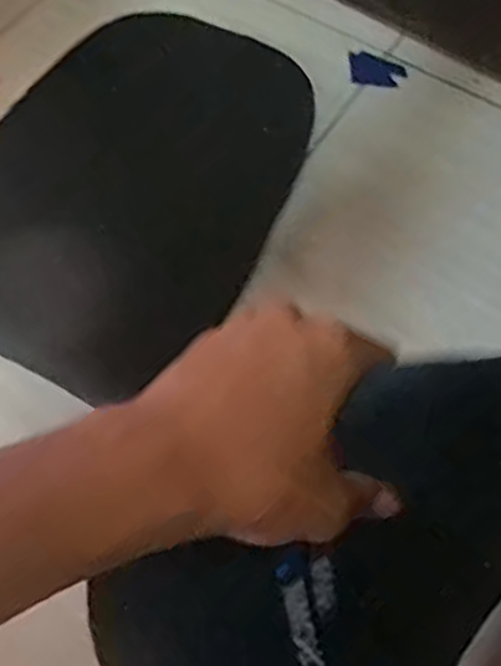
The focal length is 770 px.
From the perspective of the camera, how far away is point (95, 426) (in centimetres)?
28.4

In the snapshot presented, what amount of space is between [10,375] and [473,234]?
48.1cm

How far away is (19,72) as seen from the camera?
81.4cm

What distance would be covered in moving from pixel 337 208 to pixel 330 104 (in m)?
0.128

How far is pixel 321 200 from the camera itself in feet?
2.600

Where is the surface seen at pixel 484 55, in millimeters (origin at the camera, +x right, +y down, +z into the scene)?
(265, -312, 825)

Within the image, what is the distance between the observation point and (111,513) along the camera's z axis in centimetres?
27.5

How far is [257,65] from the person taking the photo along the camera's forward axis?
2.705ft

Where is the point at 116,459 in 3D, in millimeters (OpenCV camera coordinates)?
(-47, 41, 281)

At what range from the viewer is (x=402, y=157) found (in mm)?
825

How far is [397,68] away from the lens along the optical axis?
0.845 metres

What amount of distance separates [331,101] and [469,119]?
0.510 ft

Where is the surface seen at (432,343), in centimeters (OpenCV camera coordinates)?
(17.4, 0.6, 75.5)

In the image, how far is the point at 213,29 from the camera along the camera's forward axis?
84.2cm

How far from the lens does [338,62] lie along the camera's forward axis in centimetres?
83.9
